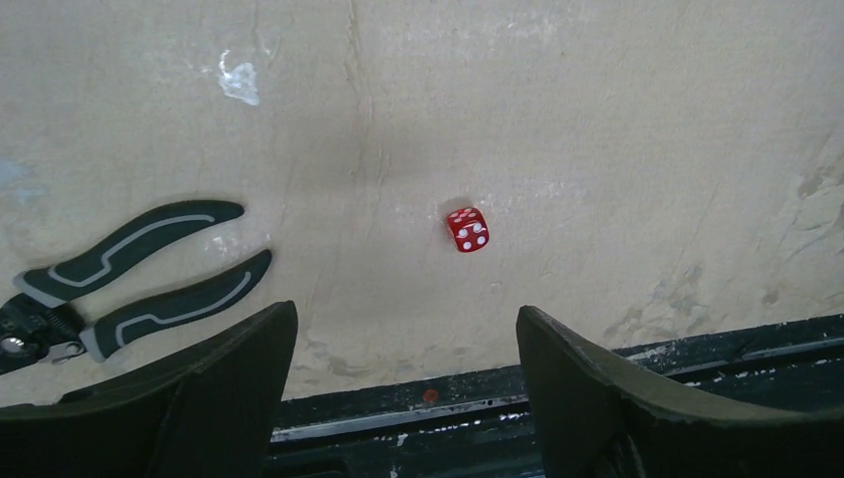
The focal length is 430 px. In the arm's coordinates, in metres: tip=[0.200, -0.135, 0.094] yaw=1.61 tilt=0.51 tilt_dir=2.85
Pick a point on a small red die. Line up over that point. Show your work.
Small red die: at (467, 224)
Going straight down, the gripper lands at: (383, 231)
Gap right in the picture ≈ 0.040 m
Gap up in the picture ≈ 0.007 m
Picture right, in the arm's axes = (cos(yaw), sin(yaw)) = (cos(1.61), sin(1.61)) = (-0.039, 0.999)
Picture up, in the arm's axes = (-sin(yaw), cos(yaw)) = (-0.999, -0.039)
Move = gap right × picture right + gap up × picture up = 0.040 × (-0.039, 0.999) + 0.007 × (-0.999, -0.039) = (-0.009, 0.040) m
Goal = tip + move = (0.200, -0.135) + (-0.009, 0.040) = (0.191, -0.095) m
Length of the move = √((-0.009)² + 0.040²) = 0.041 m
Lined up already (within 0.02 m)? 0.041 ≥ 0.02, so no
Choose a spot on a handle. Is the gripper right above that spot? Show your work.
Handle: at (54, 284)
Going straight down, the gripper lands at: (383, 231)
Gap right in the picture ≈ -0.154 m
Gap up in the picture ≈ -0.014 m
Picture right, in the arm's axes = (cos(yaw), sin(yaw)) = (cos(1.61), sin(1.61)) = (-0.039, 0.999)
Picture up, in the arm's axes = (-sin(yaw), cos(yaw)) = (-0.999, -0.039)
Move = gap right × picture right + gap up × picture up = -0.154 × (-0.039, 0.999) + (-0.014) × (-0.999, -0.039) = (0.020, -0.153) m
Goal = tip + move = (0.200, -0.135) + (0.020, -0.153) = (0.220, -0.288) m
Length of the move = √(0.020² + (-0.153)²) = 0.154 m
Lined up (within 0.02 m)? 0.154 ≥ 0.02, so no
